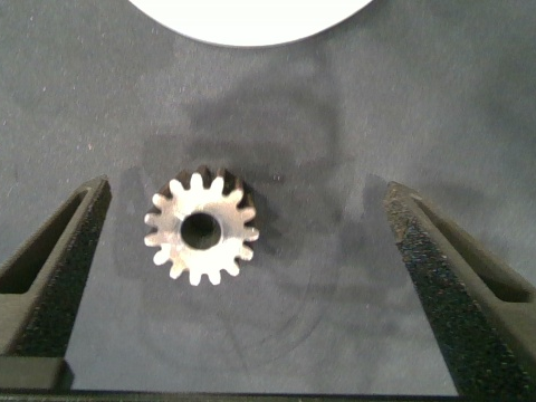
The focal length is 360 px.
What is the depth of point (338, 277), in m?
0.159
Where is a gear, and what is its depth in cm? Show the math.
Pixel: (202, 213)
Edge pixels: (159, 247), (252, 203)
Apparent span = sqrt((252 - 159)^2 + (247 - 203)^2) = 103 px
Actual span ≈ 3.8 cm
Depth = focal length * actual span / apparent span = 360 * 3.8 / 103 = 13.3 cm
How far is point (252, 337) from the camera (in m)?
0.168
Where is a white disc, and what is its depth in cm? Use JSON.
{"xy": [232, 22], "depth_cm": 13.2}
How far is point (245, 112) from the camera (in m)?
0.145
